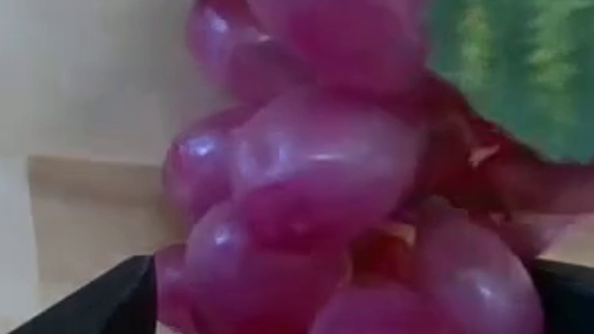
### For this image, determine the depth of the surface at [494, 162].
The camera is 8 centimetres from the surface at [494, 162].

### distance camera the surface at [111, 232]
Somewhere near 13 centimetres.

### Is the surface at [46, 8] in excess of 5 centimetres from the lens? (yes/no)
Yes.

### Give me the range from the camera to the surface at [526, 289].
I'd say 8 centimetres.

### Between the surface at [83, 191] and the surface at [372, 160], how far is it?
Around 7 centimetres, point to point.

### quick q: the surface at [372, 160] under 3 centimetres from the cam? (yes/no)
No.

